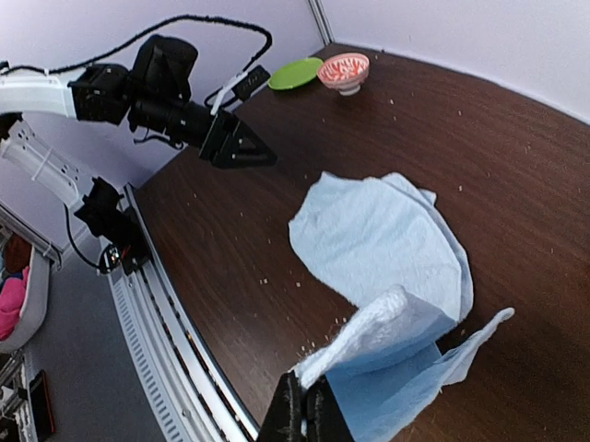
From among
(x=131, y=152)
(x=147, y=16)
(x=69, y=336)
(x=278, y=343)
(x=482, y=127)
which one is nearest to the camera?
(x=278, y=343)

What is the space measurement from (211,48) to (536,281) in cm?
82.3

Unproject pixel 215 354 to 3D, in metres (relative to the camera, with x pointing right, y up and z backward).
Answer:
(-0.115, -0.184, -0.388)

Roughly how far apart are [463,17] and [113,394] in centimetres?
94.0

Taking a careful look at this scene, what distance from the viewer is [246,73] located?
1.244 ft

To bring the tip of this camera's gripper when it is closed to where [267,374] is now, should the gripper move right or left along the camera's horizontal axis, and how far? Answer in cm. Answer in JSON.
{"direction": "left", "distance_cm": 4.1}

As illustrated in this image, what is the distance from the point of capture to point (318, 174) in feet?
1.70

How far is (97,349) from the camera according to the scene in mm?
458

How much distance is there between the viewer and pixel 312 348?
35.3cm

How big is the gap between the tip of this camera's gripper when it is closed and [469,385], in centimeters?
27.6

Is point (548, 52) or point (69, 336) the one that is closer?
point (548, 52)

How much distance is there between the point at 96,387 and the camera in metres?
0.41

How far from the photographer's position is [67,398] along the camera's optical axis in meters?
0.41

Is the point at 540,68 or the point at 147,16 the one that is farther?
the point at 147,16

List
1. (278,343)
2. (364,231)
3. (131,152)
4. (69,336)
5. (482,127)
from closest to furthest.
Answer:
1. (278,343)
2. (364,231)
3. (482,127)
4. (69,336)
5. (131,152)

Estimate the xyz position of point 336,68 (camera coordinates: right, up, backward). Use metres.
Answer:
(0.083, 0.337, -0.642)

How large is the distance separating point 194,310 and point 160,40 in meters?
0.38

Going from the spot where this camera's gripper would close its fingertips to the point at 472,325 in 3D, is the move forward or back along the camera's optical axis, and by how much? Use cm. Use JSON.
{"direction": "forward", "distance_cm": 20.8}

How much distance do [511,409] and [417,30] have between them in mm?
732

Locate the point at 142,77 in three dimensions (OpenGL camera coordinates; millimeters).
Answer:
(-190, 171, -318)

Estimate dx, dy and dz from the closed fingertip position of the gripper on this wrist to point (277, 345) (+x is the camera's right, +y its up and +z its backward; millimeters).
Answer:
(-29, -104, -278)

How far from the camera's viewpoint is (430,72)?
1.930 feet

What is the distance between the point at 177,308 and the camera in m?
0.46

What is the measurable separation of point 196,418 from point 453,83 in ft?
2.39

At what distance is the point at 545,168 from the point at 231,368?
0.54m

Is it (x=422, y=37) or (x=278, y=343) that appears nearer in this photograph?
(x=278, y=343)

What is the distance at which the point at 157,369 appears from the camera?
39.7cm
